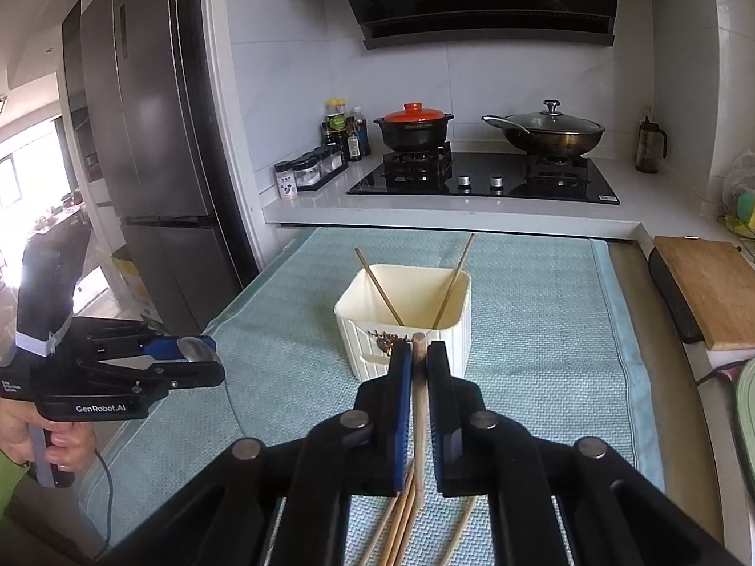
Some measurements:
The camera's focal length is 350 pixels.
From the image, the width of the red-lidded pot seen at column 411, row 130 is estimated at 204 millimeters.
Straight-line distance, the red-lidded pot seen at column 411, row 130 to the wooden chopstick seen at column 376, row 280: 639 millimeters.
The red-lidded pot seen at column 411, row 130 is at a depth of 998 millimeters.
